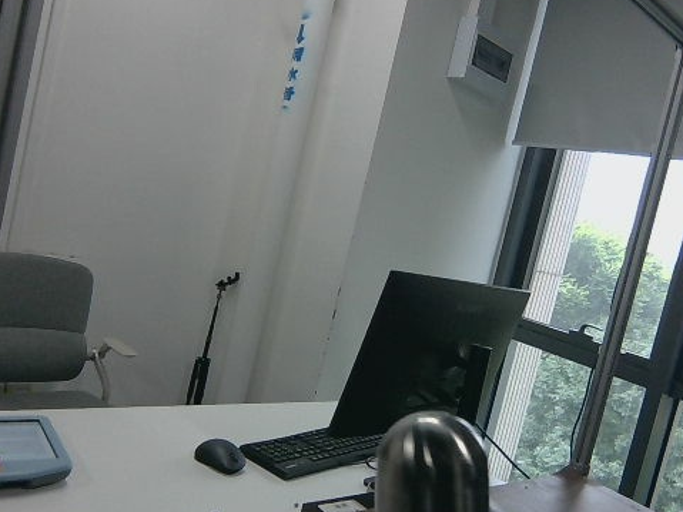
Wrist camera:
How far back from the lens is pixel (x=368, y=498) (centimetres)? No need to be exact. 112 cm.
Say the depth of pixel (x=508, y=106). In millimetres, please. 2950 mm.
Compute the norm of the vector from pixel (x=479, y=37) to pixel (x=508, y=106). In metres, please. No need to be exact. 0.41 m.
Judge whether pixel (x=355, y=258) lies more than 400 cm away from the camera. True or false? False.
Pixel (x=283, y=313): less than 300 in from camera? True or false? True.
